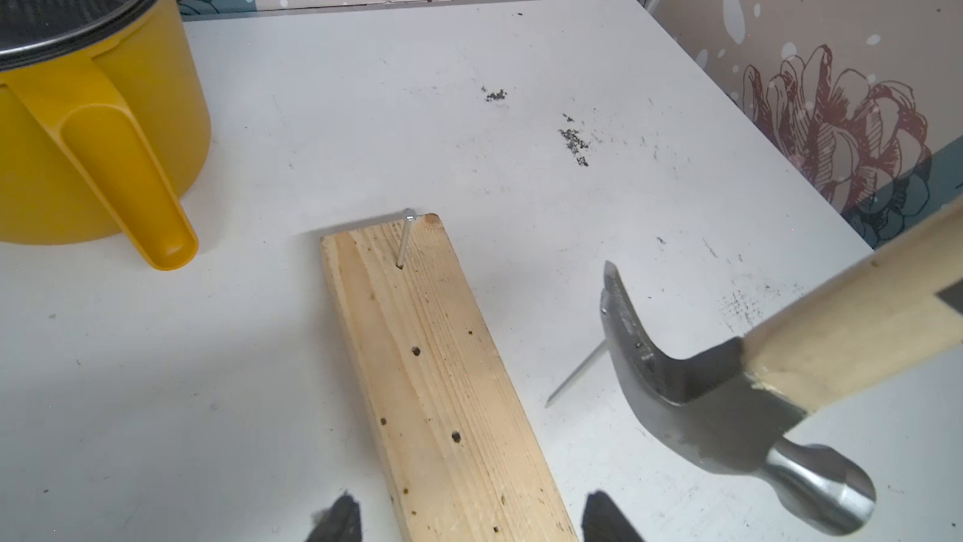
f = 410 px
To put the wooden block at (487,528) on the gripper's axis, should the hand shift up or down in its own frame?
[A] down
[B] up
A
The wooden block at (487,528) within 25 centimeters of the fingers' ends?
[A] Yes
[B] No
A
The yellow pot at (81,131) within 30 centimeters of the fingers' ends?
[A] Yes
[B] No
A
